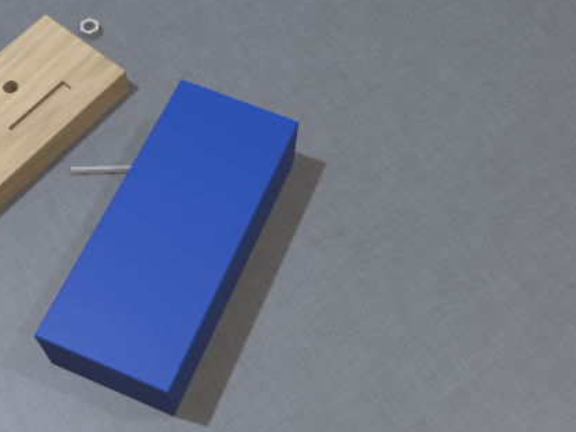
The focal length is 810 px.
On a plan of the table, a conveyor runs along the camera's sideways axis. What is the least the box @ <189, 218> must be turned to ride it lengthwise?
~68°
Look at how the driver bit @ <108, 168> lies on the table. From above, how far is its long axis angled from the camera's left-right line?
~4°
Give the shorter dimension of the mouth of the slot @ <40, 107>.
~1 centimeter
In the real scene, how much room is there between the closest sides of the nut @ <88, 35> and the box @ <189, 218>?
~10 centimeters
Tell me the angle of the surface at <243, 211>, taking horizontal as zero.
~1°
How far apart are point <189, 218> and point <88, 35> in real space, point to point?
~20 centimeters
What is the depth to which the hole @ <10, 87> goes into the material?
~1 centimeter
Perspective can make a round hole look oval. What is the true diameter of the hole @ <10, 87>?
~1 centimeter
